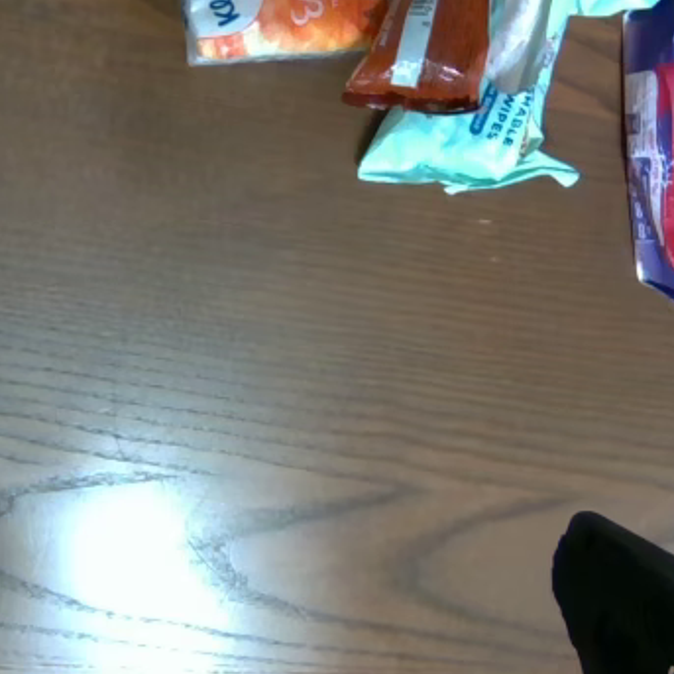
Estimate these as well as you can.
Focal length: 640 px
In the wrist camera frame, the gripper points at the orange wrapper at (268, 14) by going up.
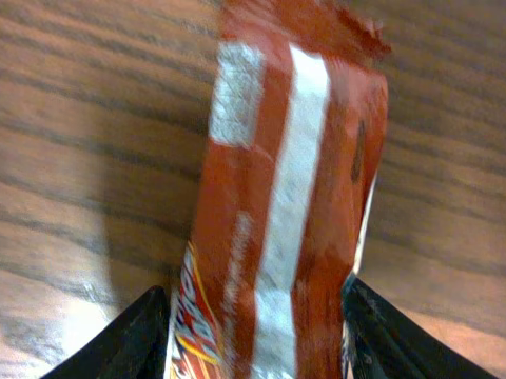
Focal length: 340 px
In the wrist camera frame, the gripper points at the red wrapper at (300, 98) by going up.
